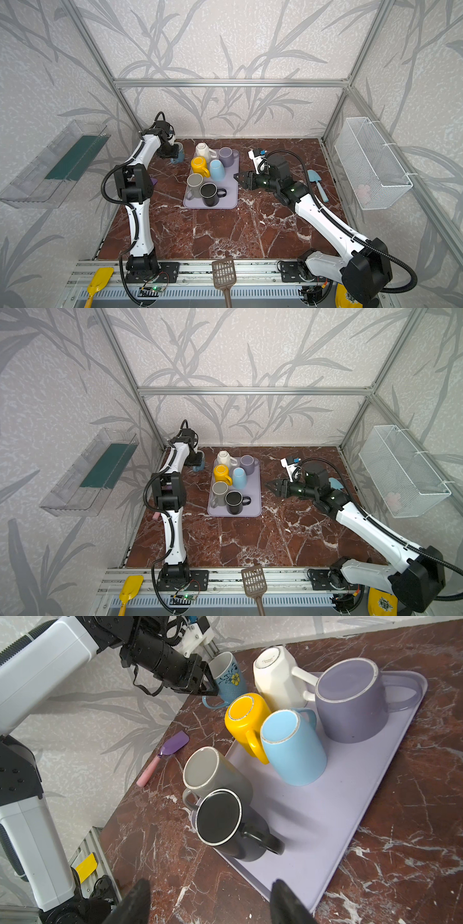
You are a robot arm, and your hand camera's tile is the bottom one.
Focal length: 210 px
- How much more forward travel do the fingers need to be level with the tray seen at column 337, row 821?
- 171 mm in the pointing direction.
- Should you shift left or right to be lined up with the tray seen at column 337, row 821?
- I'd say right.
